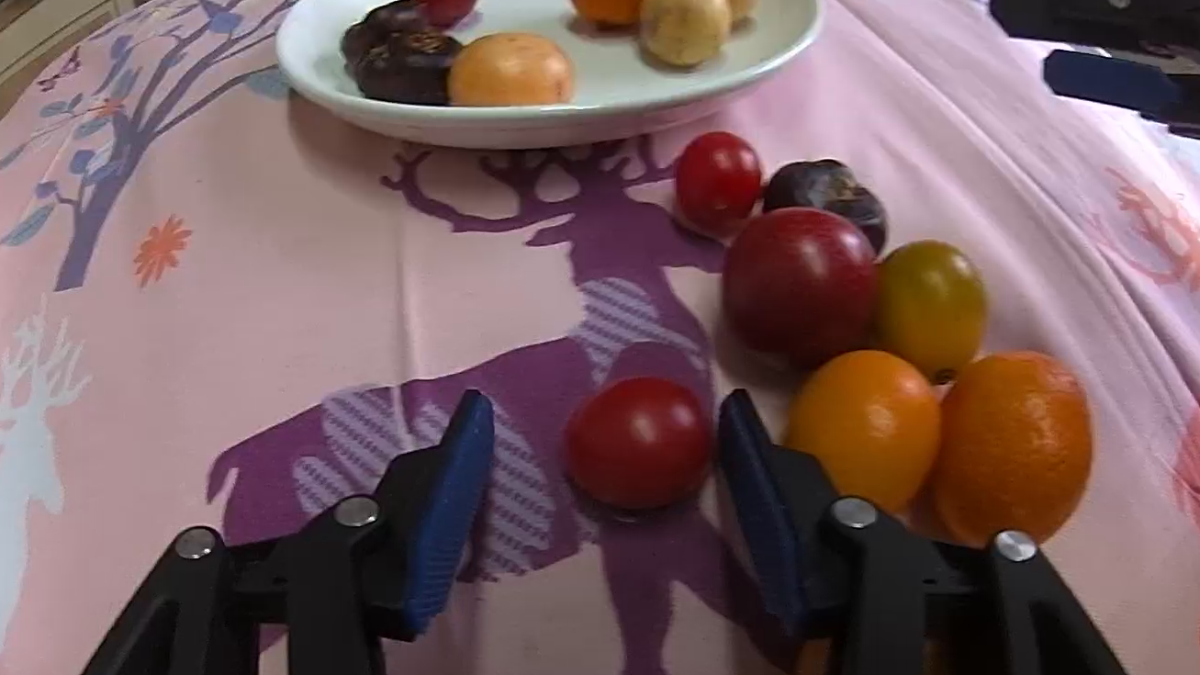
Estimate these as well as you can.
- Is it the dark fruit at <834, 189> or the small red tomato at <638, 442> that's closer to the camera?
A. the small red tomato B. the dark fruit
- A. the small red tomato
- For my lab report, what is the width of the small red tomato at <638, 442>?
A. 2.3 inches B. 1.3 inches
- B. 1.3 inches
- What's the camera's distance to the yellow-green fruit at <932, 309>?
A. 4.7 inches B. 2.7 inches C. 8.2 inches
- A. 4.7 inches
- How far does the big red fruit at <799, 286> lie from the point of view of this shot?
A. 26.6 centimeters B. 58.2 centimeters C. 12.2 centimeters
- C. 12.2 centimeters
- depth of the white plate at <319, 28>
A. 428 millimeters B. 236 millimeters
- B. 236 millimeters
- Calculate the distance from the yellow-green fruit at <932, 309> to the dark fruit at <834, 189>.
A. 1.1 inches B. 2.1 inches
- B. 2.1 inches
